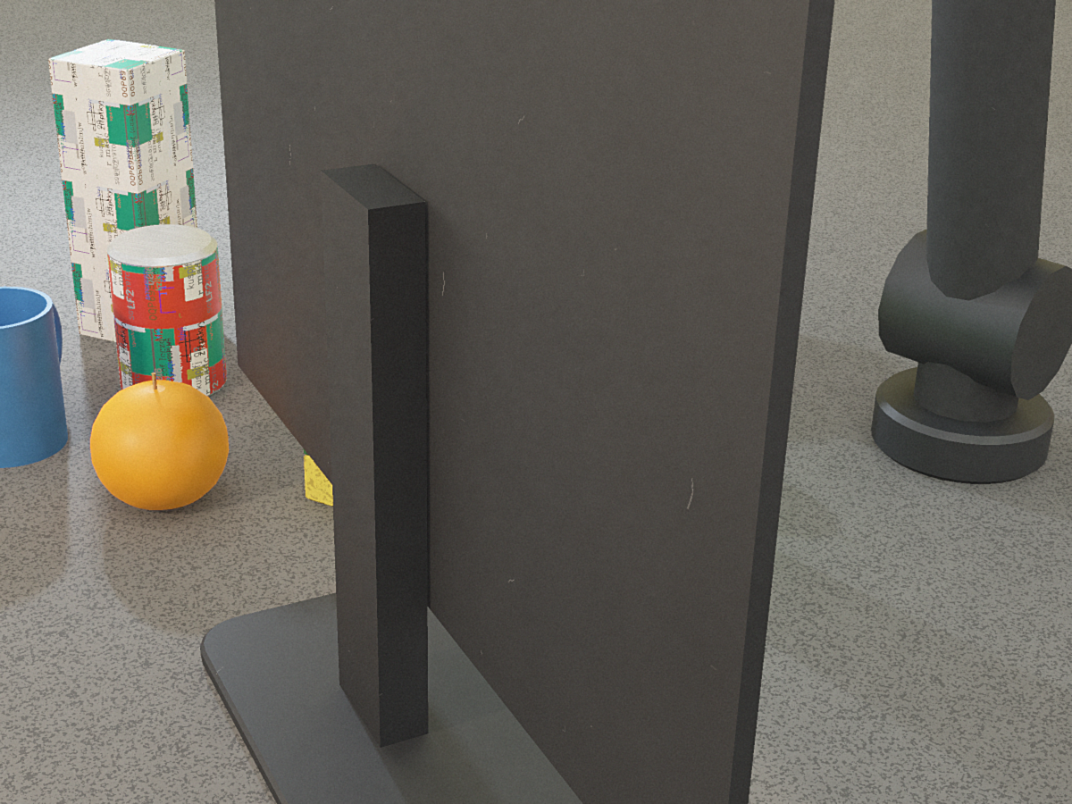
pixel (74, 281) depth from viewpoint - 118 centimeters.
3D distance between the box at (119, 157) and the mug at (29, 378) - 20 centimeters.
depth of the mug at (29, 378) - 99 centimeters.
